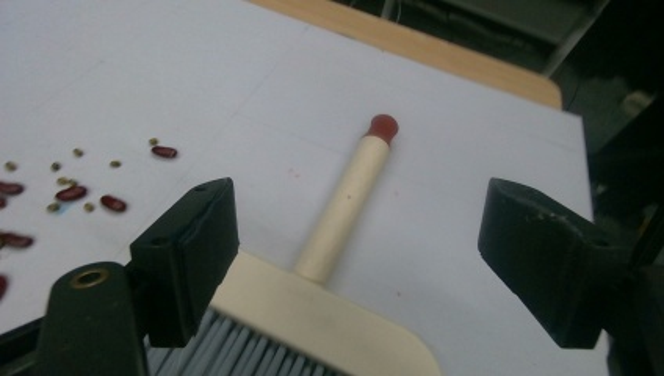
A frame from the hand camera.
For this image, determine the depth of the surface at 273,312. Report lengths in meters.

0.159 meters, roughly.

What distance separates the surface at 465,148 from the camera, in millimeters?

I'd say 281 millimeters.

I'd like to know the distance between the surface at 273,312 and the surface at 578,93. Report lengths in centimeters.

That's roughly 194.7 centimeters.

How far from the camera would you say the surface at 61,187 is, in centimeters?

About 20.3 centimeters.

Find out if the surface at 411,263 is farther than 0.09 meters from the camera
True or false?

True

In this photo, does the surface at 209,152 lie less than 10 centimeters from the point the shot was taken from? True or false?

False

